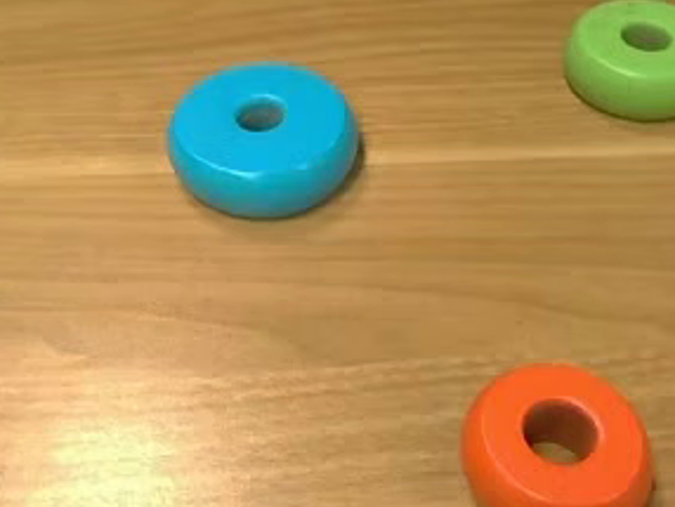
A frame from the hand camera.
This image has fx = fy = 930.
From where the picture was taken, the point at (x=234, y=208) is about 287 millimeters away.
The range from the camera to the point at (x=38, y=116) is 328 millimeters.
Measured from the camera, the point at (x=444, y=161) is 309 millimeters away.
Looking through the camera, the point at (x=416, y=234) is about 287 millimeters away.
The range from the camera to the point at (x=392, y=90) is 335 millimeters.
In camera coordinates, the point at (x=71, y=116) has a depth of 328 millimeters.
